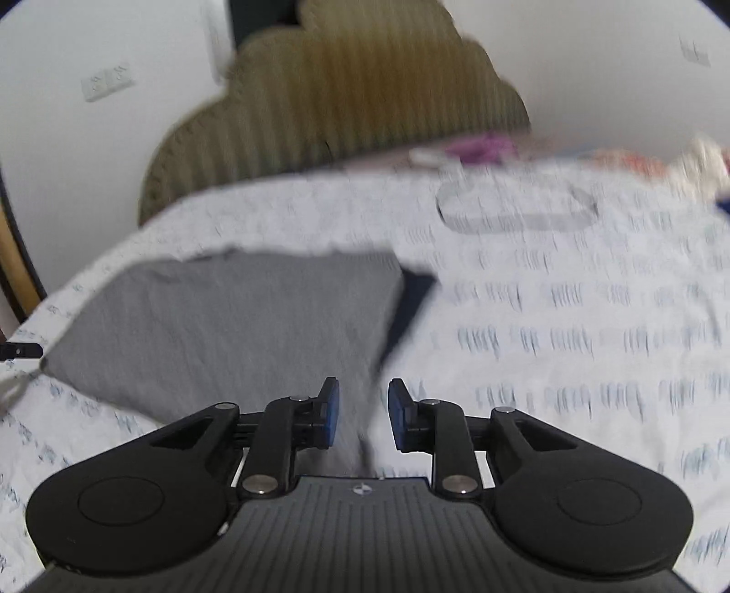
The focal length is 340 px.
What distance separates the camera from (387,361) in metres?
0.252

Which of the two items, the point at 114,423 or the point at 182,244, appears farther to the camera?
the point at 182,244

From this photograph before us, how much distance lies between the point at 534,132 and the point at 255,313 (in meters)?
2.176

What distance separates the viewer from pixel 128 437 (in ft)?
0.695

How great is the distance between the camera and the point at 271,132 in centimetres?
102.6

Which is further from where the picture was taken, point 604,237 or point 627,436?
point 604,237

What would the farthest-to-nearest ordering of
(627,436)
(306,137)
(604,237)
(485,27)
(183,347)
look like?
(485,27) > (306,137) > (604,237) > (183,347) > (627,436)

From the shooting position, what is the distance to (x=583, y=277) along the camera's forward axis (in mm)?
307

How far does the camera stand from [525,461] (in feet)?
0.197

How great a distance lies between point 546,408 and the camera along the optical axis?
194 mm

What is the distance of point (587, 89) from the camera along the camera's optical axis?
1.298 m

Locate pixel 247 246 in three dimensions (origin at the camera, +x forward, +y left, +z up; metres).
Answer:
(0.474, 0.168, 0.086)

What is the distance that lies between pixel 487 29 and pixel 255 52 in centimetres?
133.6

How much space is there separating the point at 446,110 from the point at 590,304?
145.4cm

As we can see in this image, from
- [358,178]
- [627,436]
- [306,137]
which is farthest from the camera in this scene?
[306,137]

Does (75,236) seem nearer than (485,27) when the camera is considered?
Yes

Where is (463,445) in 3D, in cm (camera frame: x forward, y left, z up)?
(7.2, -2.4, -3.3)

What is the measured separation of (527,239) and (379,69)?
3.726 ft

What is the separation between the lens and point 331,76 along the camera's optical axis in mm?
1040

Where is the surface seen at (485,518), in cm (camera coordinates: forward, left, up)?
(4.6, -2.1, -3.6)

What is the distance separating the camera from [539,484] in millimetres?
52

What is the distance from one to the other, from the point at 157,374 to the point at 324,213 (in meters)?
0.387

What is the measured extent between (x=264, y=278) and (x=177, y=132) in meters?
0.888
